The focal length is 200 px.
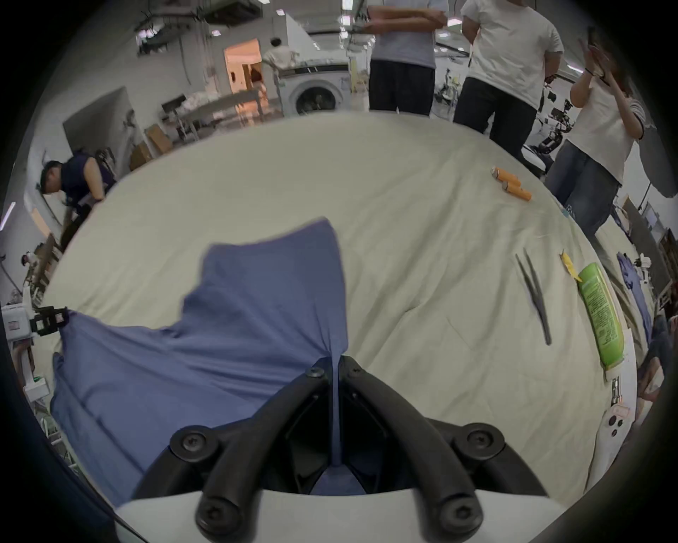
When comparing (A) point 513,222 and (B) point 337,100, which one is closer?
(A) point 513,222

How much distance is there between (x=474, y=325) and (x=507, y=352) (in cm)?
4.5

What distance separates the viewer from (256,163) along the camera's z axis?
13.66 inches

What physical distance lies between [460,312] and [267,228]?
224 mm

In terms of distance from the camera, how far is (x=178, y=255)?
0.214m

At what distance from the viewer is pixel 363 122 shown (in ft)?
1.622

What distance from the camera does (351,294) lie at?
6.85 inches

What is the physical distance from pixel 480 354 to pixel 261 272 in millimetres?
233

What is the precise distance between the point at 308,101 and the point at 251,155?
1.543 metres

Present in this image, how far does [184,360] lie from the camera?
0.163 metres

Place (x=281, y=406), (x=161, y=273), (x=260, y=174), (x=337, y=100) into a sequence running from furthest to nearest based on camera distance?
1. (x=337, y=100)
2. (x=260, y=174)
3. (x=161, y=273)
4. (x=281, y=406)

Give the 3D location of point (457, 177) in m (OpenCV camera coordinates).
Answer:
(0.209, -0.168, 0.291)

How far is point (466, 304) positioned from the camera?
15.8 cm

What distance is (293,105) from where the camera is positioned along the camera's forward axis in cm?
131.0

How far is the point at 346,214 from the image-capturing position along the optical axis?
231 mm

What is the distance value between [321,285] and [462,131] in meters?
0.774

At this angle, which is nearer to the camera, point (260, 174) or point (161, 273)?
point (161, 273)

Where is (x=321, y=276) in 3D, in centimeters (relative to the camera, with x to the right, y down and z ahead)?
(-1.9, 0.4, 21.6)

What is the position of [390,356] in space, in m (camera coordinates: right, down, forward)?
(0.039, 0.063, 0.140)

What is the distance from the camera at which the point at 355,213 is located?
0.762ft

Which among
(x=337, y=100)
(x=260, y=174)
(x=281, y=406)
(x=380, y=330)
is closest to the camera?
(x=281, y=406)

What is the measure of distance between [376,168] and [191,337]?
1.166 feet

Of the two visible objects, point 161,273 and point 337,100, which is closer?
point 161,273
